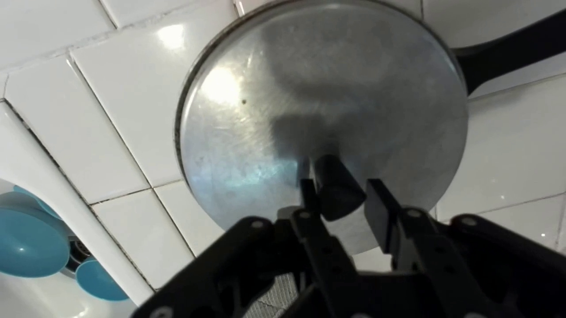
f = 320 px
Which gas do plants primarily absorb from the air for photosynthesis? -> Carbon dioxide
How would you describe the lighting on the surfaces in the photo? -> The light produces bright reflections on the shiny surfaces.
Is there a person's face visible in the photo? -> No, there is not.
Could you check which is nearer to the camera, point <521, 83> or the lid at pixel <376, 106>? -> the lid at pixel <376, 106>
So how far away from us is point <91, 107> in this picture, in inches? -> approx. 8.9 in
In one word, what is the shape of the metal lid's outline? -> Round
